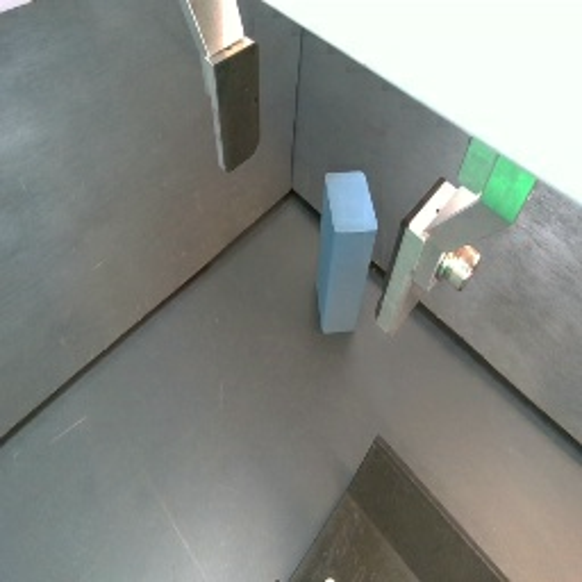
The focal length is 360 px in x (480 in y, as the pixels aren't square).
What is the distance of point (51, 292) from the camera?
0.951 ft

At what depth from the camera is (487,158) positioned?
0.09m

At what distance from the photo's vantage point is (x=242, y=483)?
0.27 m

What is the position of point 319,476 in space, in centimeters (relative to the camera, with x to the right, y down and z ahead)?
(2.7, 10.5, 27.2)

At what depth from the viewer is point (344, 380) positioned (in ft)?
1.01

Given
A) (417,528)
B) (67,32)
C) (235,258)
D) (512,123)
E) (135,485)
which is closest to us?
(512,123)

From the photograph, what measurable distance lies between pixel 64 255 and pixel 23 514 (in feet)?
0.49

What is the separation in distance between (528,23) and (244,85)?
0.08 meters

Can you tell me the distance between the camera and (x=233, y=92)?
0.12 meters

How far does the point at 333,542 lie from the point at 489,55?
24.2 centimetres

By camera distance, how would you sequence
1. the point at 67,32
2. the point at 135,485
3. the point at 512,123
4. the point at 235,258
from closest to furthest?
the point at 512,123
the point at 135,485
the point at 67,32
the point at 235,258

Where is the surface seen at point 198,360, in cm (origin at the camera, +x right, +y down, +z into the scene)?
(-7.6, 4.5, 31.7)

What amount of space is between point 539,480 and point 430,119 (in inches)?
9.70

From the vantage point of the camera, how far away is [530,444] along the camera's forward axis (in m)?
0.28

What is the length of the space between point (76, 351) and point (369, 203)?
258 millimetres

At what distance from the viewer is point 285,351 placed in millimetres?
322

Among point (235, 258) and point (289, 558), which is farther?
point (235, 258)

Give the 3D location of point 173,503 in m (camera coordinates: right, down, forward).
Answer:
(-0.082, 0.117, 0.262)

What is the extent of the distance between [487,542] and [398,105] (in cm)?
29.0

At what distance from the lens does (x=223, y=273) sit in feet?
1.19

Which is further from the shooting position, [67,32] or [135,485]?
[67,32]

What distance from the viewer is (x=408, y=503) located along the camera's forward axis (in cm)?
23.7

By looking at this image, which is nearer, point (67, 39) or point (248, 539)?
point (248, 539)
